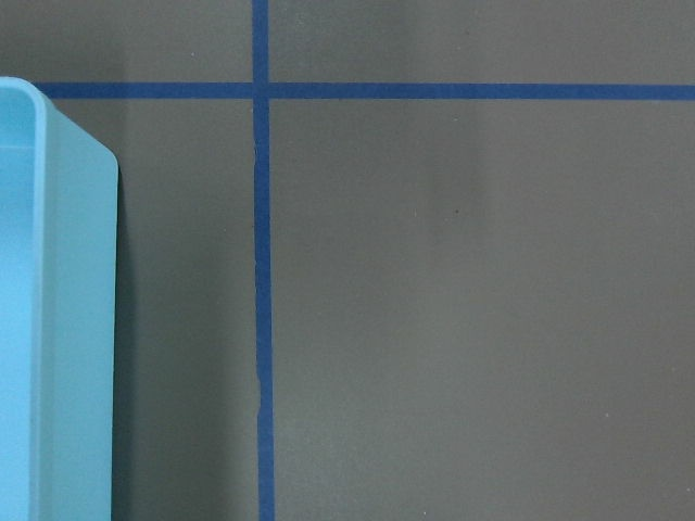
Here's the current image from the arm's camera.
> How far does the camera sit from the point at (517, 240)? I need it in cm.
I'd say 33.1cm.
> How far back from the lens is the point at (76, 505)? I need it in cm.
Roughly 25.5cm from the viewpoint.
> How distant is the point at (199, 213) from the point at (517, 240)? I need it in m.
About 0.207m, straight-line.
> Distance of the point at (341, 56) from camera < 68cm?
Yes
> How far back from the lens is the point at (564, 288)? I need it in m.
It's 0.333m away.
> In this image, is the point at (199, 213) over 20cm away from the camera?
Yes
